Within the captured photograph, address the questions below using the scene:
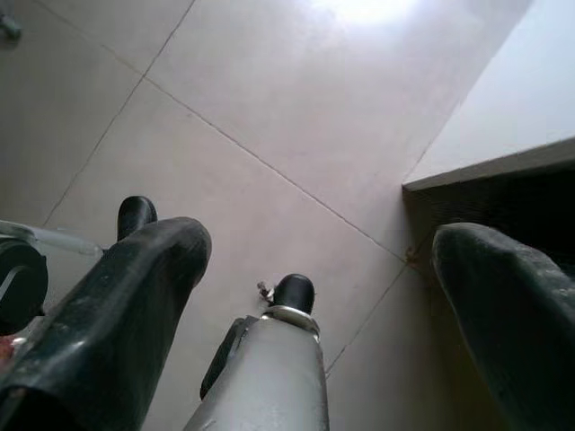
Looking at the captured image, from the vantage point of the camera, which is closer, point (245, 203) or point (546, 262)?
point (546, 262)

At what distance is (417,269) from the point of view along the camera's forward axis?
0.632 metres

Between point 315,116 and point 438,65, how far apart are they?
22.7 centimetres

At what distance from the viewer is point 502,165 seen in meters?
0.362

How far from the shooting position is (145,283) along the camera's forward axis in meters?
0.066

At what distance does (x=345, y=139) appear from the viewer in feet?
2.121

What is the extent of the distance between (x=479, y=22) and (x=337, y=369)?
0.649 m

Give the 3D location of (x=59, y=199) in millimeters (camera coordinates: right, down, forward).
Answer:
(-447, -23, 712)

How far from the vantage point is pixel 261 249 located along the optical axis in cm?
66.1

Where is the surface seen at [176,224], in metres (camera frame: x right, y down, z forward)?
(-0.026, 0.003, 0.086)

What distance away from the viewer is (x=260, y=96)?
66.3 centimetres

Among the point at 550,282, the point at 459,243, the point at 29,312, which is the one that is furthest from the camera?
the point at 29,312

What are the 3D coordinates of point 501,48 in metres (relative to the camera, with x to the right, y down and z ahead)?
(0.361, -0.273, 0.606)

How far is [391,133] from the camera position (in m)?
0.637

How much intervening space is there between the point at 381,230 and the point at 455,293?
562 millimetres

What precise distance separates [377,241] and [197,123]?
15.54 inches

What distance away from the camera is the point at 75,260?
1.074 feet

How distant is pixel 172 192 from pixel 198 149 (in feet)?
0.310

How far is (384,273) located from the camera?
2.095ft

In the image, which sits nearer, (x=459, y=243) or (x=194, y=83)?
(x=459, y=243)

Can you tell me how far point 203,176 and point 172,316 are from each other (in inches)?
24.31

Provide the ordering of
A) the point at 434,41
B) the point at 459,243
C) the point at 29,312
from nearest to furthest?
the point at 459,243 → the point at 29,312 → the point at 434,41

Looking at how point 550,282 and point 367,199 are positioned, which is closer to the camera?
point 550,282
